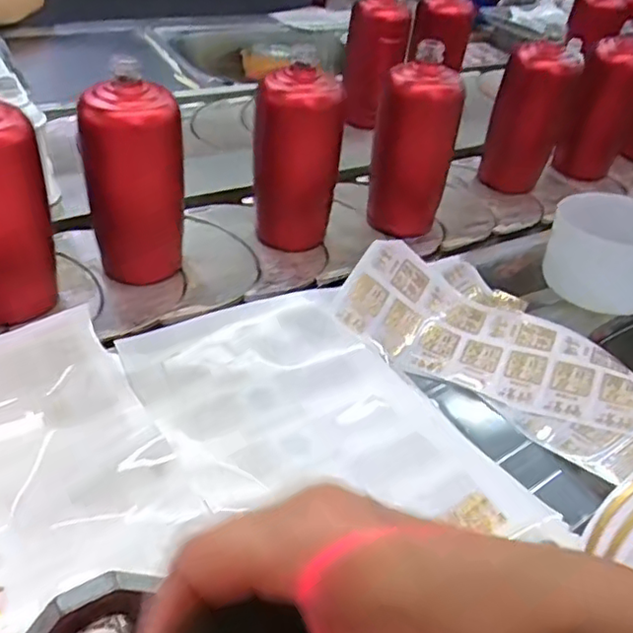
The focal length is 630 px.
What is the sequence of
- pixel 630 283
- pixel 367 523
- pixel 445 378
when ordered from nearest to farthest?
pixel 367 523 → pixel 445 378 → pixel 630 283

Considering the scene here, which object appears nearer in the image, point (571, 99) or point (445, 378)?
point (445, 378)

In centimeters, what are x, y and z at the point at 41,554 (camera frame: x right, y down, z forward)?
(-14.1, 12.2, 32.5)

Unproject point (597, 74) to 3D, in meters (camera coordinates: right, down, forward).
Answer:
(0.361, -0.310, 0.813)

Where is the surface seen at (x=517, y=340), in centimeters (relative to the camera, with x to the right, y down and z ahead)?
(18.6, 2.2, 58.8)

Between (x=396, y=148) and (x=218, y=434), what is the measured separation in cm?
35.0

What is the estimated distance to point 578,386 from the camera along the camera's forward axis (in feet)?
1.775

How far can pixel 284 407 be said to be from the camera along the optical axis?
19.41 inches

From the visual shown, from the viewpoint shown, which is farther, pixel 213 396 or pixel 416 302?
pixel 416 302

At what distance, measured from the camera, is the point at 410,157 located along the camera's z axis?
2.106ft

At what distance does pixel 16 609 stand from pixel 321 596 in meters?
0.196

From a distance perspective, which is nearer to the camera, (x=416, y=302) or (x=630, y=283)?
(x=416, y=302)

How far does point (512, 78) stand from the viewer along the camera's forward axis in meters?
0.771

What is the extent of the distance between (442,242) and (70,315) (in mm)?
405

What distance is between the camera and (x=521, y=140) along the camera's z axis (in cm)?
80.3

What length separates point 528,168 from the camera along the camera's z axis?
819 millimetres

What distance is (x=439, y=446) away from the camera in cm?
48.5

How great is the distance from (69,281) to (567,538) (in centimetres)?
46.3

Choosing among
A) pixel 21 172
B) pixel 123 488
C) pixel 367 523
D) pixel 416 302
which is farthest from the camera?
pixel 416 302

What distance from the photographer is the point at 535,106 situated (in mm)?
786

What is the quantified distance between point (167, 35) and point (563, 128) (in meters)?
0.779

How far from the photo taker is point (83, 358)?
43.5 cm

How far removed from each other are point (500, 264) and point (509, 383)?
0.189 metres
